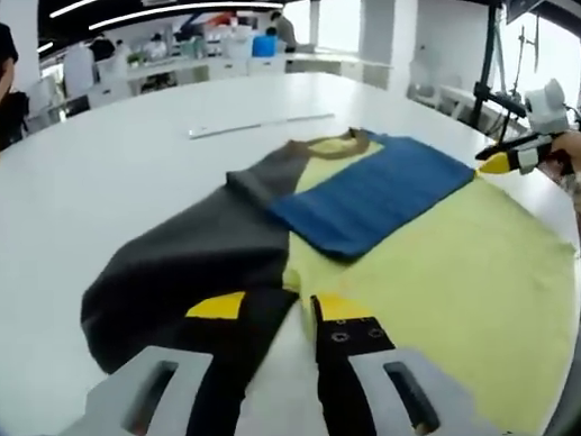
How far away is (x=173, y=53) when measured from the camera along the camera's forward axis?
4199 millimetres

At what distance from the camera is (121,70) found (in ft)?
4.709

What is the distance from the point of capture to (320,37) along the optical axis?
4625 millimetres

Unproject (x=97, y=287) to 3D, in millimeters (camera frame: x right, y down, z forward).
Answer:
(-112, 45, 102)

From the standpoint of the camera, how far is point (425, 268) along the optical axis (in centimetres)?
17.2

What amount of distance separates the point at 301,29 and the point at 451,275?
659.4cm

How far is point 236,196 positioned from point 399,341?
0.612 feet

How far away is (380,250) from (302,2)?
6.852 meters

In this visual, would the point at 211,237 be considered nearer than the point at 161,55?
Yes

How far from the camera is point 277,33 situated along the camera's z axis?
10.258 ft

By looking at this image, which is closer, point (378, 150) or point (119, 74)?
point (378, 150)

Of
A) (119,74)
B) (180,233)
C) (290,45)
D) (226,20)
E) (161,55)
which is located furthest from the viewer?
(226,20)

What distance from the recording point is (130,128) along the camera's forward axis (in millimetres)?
402

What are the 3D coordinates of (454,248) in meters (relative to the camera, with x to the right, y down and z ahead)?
(0.155, 0.033, 0.187)

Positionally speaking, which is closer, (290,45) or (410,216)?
(410,216)

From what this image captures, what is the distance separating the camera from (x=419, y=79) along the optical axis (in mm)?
3450

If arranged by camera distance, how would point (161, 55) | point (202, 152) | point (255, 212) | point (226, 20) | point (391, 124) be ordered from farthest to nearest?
point (226, 20)
point (161, 55)
point (391, 124)
point (202, 152)
point (255, 212)

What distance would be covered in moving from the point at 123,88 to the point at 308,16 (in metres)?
5.275

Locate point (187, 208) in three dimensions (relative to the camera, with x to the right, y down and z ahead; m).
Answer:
(-0.101, -0.008, 0.218)

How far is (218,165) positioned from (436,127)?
0.510 metres

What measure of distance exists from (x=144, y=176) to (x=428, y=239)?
32.8 cm

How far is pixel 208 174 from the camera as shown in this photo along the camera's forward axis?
0.265m

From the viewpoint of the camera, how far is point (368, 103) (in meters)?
0.568
